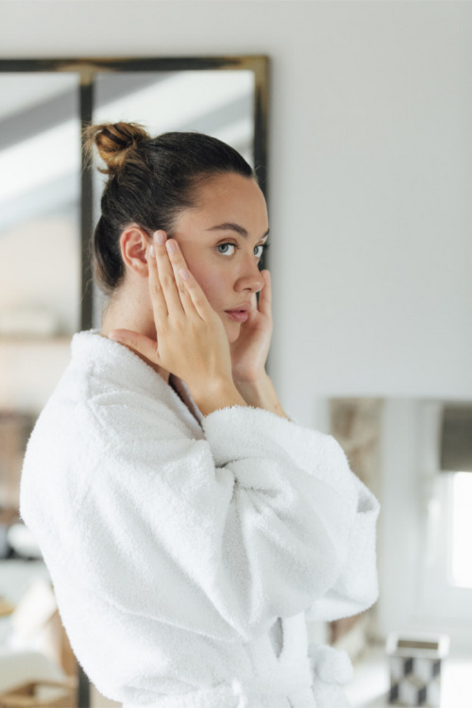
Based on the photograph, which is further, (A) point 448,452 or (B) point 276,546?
(A) point 448,452

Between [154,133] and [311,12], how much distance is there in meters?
0.46

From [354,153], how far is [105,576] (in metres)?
1.28

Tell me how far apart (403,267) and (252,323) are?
74cm

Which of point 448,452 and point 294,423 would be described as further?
point 448,452

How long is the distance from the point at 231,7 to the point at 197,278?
1.11 meters

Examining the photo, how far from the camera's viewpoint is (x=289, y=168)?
1.78m

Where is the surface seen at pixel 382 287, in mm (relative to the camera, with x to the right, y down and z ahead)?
(344, -155, 1765)

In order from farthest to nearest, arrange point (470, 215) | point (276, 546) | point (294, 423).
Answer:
1. point (470, 215)
2. point (294, 423)
3. point (276, 546)

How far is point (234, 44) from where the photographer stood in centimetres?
177

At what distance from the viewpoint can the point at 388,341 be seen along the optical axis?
1.77 meters

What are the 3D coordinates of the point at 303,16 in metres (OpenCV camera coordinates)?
(0.16, -0.79, 1.75)

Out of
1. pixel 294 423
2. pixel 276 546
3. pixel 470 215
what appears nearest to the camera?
pixel 276 546

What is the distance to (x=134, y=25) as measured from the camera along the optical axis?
1.80 meters

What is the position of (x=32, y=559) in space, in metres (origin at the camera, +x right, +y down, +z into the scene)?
(-0.50, 0.51, 1.86)

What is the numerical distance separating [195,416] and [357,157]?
940 mm

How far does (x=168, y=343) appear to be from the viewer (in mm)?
866

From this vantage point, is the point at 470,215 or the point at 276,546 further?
the point at 470,215

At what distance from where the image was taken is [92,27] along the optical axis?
1.81 m

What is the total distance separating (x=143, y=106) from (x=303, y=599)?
134cm

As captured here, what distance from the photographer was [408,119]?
5.72 ft

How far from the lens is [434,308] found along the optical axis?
5.75 feet

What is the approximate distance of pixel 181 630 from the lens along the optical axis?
0.83 metres
